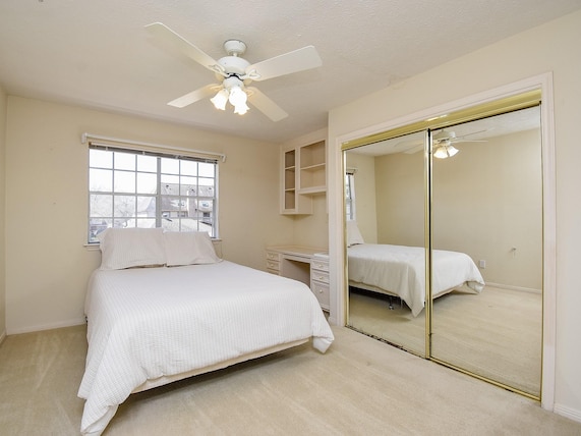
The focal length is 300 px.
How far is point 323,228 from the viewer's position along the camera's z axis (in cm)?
434

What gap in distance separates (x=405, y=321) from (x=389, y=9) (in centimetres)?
244

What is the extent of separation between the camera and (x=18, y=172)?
9.34 feet

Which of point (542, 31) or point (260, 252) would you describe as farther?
point (260, 252)

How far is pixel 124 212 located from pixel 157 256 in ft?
2.51

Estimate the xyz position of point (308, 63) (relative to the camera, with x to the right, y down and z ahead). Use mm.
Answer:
(103, -896, 1730)

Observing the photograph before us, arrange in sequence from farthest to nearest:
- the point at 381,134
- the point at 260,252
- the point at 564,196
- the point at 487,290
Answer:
the point at 260,252, the point at 381,134, the point at 487,290, the point at 564,196

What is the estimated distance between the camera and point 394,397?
1929 millimetres

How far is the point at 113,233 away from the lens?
3.12 meters

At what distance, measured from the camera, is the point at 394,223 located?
288 cm

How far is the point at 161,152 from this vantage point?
365 centimetres

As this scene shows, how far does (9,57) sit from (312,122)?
289cm

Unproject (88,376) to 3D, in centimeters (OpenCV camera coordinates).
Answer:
(-108, 84, 152)

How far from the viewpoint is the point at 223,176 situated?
4146 mm

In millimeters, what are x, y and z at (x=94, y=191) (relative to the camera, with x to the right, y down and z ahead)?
(-2248, -308, 3280)

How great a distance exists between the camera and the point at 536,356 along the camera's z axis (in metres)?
2.01

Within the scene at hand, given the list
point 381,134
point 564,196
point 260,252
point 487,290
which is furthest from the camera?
point 260,252

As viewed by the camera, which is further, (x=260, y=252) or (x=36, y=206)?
(x=260, y=252)

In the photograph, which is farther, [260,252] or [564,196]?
[260,252]

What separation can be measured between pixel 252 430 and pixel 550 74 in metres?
2.72

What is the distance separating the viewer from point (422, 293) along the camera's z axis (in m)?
2.61

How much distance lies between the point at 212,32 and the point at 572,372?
3.00 meters

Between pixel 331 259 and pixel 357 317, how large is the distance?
26.0 inches
